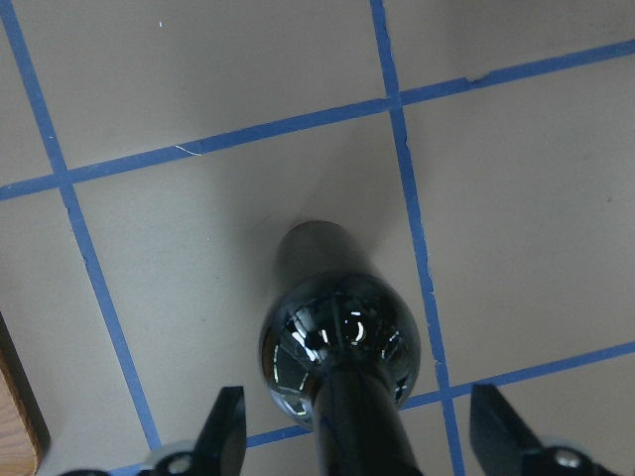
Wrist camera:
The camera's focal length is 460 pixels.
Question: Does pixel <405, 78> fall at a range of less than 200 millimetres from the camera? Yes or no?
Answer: no

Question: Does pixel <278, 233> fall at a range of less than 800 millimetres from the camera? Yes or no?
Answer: yes

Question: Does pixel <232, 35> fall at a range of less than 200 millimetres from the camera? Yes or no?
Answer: no

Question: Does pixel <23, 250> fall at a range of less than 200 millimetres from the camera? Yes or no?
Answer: no

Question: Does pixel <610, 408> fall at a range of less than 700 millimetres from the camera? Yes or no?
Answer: yes

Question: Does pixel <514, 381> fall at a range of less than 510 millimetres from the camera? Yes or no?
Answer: yes

